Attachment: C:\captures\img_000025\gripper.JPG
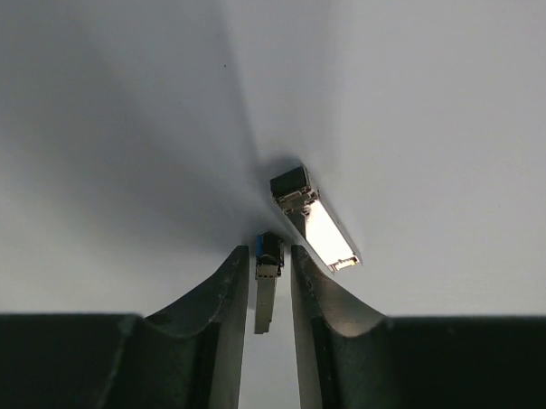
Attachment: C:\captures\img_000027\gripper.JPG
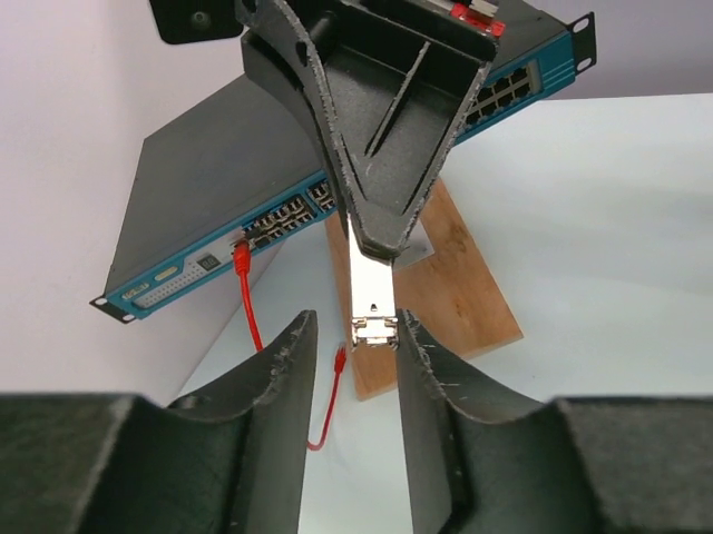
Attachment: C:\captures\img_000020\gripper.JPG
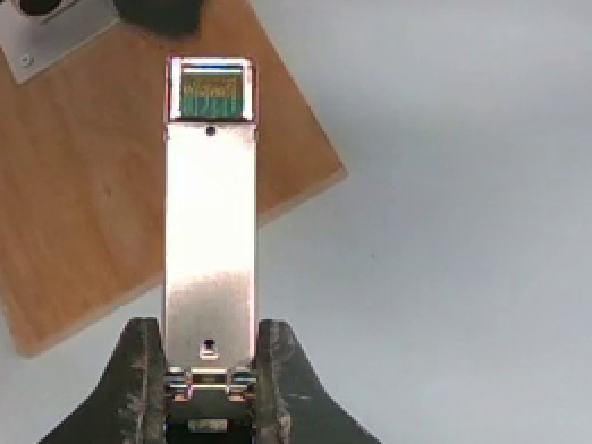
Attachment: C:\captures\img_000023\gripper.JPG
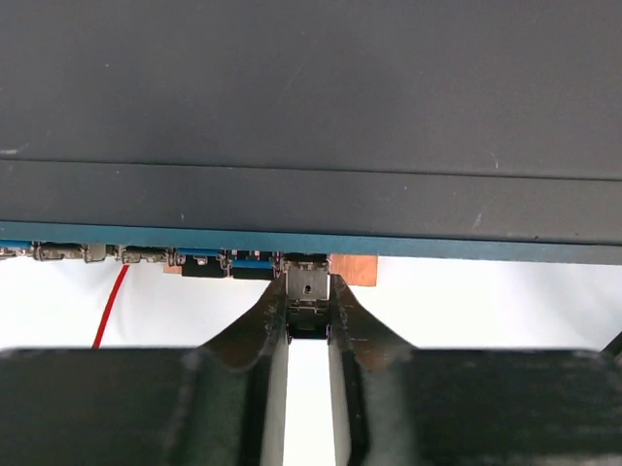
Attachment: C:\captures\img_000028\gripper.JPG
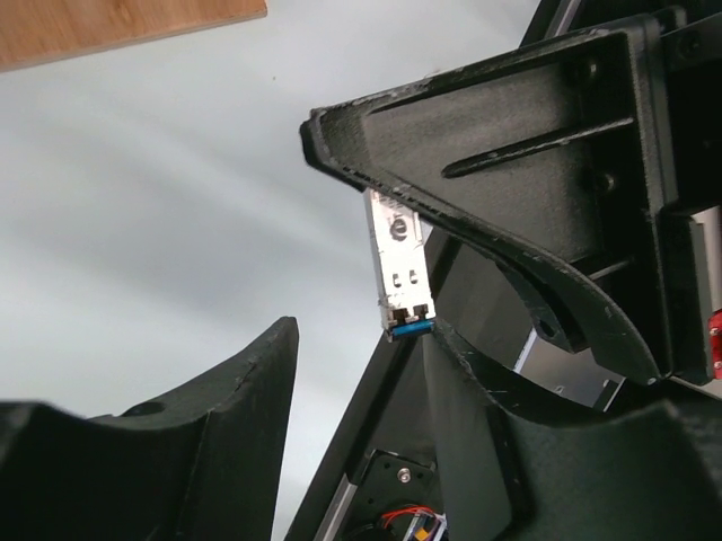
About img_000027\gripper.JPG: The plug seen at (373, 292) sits 14.5 centimeters from the camera.
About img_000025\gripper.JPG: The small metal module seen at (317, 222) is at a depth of 13.1 centimeters.
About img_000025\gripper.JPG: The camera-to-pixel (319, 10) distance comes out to 8.7 centimeters.
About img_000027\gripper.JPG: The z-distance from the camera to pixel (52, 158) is 52.2 centimeters.
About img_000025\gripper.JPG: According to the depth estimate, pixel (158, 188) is 12.4 centimeters from the camera.
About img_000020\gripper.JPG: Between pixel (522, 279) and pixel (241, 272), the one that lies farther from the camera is pixel (522, 279).
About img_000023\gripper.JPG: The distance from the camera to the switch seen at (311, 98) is 9.3 centimeters.
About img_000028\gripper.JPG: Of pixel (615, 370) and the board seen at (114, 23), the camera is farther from the board seen at (114, 23).
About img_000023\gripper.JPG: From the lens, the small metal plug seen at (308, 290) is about 12.5 centimeters away.
